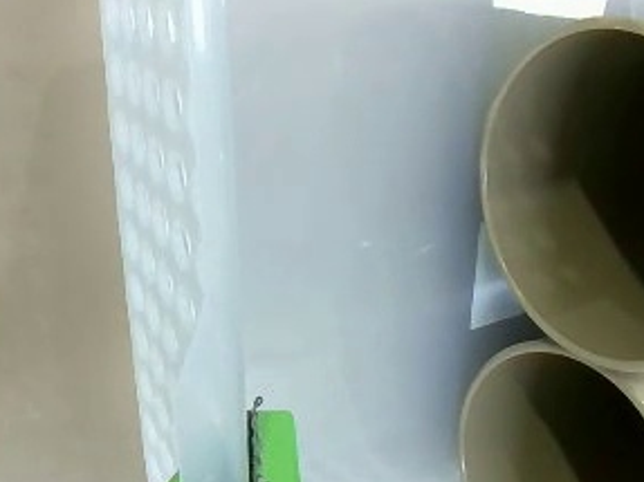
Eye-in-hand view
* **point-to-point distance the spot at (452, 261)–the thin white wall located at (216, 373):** 13.7 cm
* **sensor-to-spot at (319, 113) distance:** 20.8 cm
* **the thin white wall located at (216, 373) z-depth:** 12.1 cm
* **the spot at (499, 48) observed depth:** 22.9 cm
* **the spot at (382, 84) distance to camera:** 21.5 cm
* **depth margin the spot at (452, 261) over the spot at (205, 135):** 13.5 cm
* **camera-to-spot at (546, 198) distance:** 23.3 cm
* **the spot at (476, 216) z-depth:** 24.4 cm
